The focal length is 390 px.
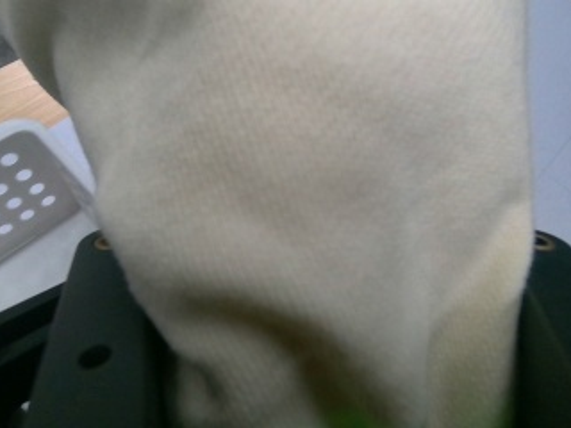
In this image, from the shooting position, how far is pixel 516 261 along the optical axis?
0.216ft

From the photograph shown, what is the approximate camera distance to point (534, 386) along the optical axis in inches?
2.53

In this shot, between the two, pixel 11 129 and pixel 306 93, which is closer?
pixel 306 93

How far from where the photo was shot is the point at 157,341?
0.210ft

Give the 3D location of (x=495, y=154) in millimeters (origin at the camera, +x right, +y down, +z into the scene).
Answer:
(34, -10, 63)

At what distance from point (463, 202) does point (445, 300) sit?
16 mm

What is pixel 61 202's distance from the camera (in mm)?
269

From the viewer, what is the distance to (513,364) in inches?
2.68

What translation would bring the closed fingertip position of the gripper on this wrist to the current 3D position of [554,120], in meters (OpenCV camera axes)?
(0.251, -0.084, 0.260)

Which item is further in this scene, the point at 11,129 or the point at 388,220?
the point at 11,129

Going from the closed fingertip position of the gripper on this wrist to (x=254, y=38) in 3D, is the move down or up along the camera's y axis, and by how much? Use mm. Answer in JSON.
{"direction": "up", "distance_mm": 19}

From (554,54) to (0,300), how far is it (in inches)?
21.47

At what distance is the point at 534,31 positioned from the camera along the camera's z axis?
41.7 cm

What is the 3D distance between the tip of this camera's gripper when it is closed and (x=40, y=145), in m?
0.194

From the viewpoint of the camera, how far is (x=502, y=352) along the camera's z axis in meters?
0.066

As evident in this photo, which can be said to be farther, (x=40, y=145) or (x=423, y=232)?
(x=40, y=145)

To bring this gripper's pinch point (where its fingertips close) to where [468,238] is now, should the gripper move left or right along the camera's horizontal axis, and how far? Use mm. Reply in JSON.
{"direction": "right", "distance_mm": 28}

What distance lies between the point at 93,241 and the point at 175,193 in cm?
4.2

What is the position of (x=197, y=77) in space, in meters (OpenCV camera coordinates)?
(-0.012, -0.019, 0.052)

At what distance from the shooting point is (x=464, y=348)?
0.214 feet

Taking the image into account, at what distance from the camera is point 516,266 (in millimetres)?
66

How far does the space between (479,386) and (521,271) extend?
0.068 feet

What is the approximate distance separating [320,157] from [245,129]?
0.43 inches

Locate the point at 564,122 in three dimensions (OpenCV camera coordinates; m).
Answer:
(0.264, -0.087, 0.369)
